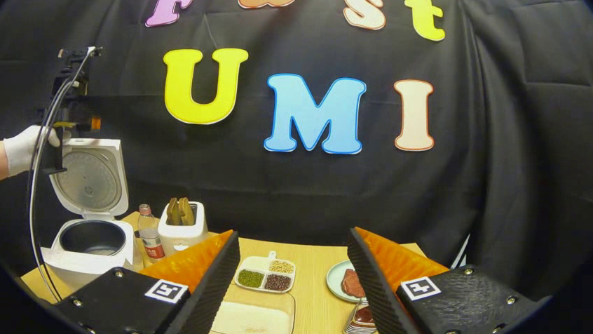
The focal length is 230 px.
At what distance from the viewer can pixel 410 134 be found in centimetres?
74.4

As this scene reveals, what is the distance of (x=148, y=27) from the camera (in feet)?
2.01

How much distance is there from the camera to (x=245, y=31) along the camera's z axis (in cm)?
65.4

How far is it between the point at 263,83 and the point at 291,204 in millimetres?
483

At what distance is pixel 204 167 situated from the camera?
750mm

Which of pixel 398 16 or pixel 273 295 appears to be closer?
pixel 273 295

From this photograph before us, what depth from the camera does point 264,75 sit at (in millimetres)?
693

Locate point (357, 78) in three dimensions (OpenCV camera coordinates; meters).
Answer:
(0.217, -0.341, 0.705)

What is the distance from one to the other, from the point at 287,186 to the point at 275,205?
0.290 ft

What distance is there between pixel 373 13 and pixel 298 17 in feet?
1.03

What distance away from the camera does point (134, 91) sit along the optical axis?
2.218ft

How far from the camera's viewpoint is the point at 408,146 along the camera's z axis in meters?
0.75

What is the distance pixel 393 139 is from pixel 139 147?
961mm

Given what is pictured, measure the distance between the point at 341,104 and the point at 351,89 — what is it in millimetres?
74

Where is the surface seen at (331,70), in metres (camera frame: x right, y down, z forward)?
(0.124, -0.370, 0.697)

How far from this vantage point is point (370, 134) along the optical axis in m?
0.74

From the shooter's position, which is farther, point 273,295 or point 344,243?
point 344,243

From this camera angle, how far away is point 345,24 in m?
0.66

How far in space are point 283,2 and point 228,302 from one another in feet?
3.59

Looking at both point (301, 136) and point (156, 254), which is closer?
point (156, 254)

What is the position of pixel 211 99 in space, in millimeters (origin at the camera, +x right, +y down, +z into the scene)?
(-295, -258, 702)
